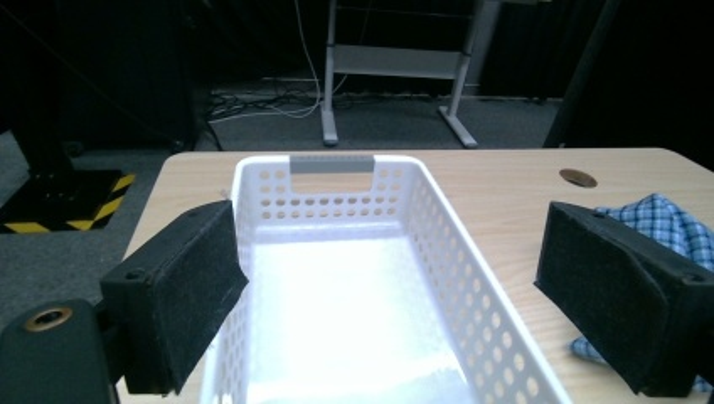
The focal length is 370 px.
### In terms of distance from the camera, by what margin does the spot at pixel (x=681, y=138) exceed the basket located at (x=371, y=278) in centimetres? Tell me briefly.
Approximately 74.3 centimetres.

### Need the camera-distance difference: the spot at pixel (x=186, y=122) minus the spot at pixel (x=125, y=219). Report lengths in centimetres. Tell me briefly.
Close to 30.1 centimetres.

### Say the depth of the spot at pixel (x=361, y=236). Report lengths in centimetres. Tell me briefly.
It's roughly 36.9 centimetres from the lens.

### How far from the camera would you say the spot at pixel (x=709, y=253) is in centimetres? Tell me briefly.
Approximately 25.4 centimetres.

